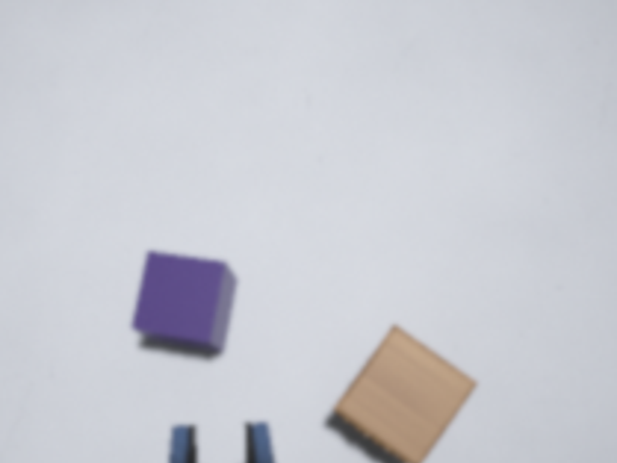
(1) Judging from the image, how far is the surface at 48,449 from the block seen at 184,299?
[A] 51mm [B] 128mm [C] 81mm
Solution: C
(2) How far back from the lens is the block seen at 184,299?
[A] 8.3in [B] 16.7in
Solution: A
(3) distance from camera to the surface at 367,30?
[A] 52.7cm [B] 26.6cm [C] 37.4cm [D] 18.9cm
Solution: B
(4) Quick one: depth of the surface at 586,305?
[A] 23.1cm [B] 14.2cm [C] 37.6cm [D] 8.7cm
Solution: A
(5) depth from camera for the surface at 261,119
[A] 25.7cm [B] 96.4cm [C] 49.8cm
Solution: A
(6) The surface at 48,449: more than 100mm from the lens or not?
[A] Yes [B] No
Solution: A
